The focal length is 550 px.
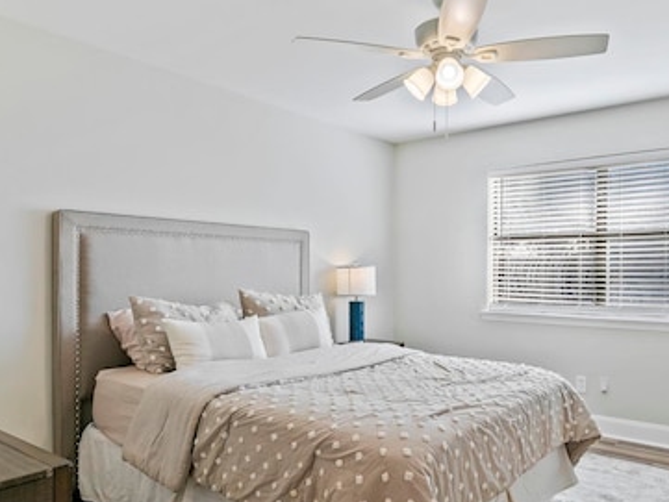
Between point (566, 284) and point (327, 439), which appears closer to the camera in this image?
point (327, 439)

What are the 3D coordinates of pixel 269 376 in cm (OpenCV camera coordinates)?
(-30, 61, 268)

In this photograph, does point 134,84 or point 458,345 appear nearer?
point 134,84

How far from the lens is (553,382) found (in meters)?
2.73

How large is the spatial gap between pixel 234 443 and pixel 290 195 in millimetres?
2541

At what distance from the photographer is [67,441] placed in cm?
313

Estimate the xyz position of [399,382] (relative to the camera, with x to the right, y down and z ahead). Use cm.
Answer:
(33, 65, 267)

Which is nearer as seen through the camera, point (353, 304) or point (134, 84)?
point (134, 84)

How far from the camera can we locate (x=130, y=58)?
3548mm

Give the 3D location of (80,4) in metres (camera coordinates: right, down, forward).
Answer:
(-1.19, -1.17, 2.89)

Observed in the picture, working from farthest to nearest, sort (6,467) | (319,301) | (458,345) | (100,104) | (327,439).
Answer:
(458,345)
(319,301)
(100,104)
(327,439)
(6,467)

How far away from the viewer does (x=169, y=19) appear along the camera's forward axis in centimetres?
298

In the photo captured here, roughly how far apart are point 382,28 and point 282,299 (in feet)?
6.08

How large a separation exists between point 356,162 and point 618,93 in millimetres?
2247

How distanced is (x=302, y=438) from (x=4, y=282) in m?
1.93

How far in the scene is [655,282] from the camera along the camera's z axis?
149 inches

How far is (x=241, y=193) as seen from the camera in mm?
4124

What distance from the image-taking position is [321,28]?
115 inches

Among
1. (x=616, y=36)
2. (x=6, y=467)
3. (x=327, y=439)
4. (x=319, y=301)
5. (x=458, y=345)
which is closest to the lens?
(x=6, y=467)

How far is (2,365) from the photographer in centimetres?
301

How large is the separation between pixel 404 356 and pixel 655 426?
200cm

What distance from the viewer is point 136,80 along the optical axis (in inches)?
141

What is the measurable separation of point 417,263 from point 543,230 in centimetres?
127
